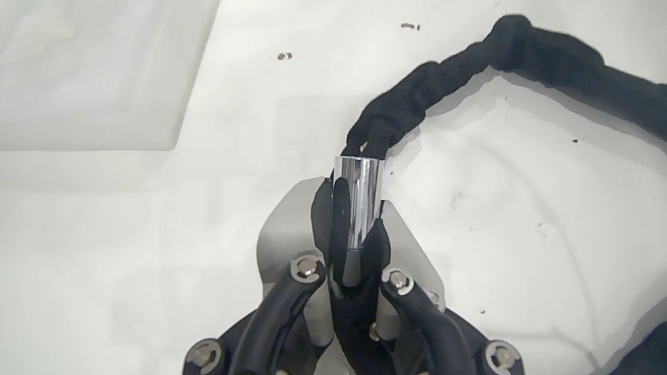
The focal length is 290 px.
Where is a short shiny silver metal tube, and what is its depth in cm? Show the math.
Pixel: (358, 178)
Edges: (348, 286), (360, 157)
Size in the image = √((360 − 348)² + (286 − 157)²) = 130 px
Actual size ≈ 5.1 cm
Depth = focal length × actual size / size in the image = 290 × 5.1 / 130 = 11.4 cm
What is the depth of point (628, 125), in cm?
14.3
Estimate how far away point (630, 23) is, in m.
0.162
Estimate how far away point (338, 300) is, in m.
0.112
